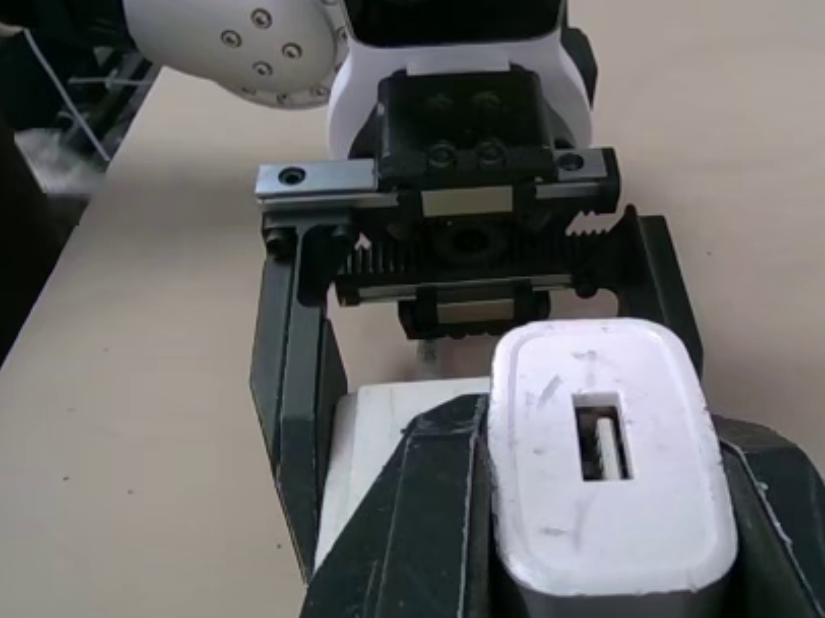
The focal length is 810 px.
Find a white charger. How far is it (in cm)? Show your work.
Location: (612, 509)
Opposite edges: (504, 566), (733, 555)
Size in the image = sqrt((733 - 504)^2 + (566 - 555)^2) = 229 px
Real size ≈ 2.0 cm
Distance = focal length * real size / size in the image = 810 * 2.0 / 229 = 7.1 cm
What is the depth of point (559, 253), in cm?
18.1
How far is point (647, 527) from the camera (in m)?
0.072
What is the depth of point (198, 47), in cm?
23.9
